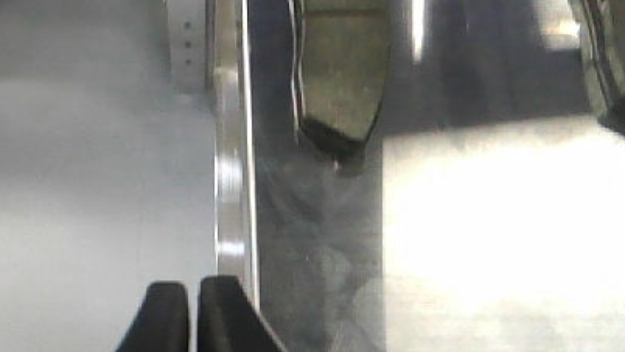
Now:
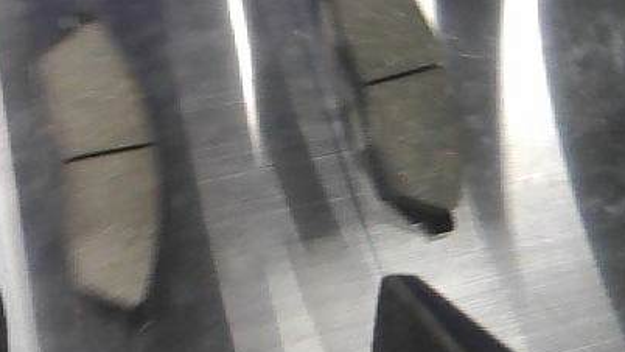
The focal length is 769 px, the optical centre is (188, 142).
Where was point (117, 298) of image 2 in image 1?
[341, 130]
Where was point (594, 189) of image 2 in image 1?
out of view
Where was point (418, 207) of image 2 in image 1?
out of view
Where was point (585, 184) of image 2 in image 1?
out of view
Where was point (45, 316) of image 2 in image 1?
[267, 146]
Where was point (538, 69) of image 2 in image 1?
out of view
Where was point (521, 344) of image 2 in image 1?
out of view
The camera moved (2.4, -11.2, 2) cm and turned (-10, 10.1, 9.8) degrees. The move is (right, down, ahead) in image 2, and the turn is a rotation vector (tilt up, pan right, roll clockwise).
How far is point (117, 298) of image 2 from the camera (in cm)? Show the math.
Same point in image 1: (341, 130)
Lens distortion: small
Without the rotation = (341, 130) rotated by (10, -10.1, -9.8) degrees = (190, -19)
Parallax in y = -19 - 298 = -317 px
Pixels from centre = -19 - 142 = -161 px
Depth = (focal length × move down - pixels from centre × move ahead) / parallax = (769 × (-11.2) - (-161) × 2) / (-317) = (-8612.8 - (-322)) / (-317) = -8290.8 / (-317) = 26.2 cm
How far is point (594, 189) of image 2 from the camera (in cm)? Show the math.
Same point in image 1: out of view, so can't triangulate
Depth by eye ≈ 30.0 cm
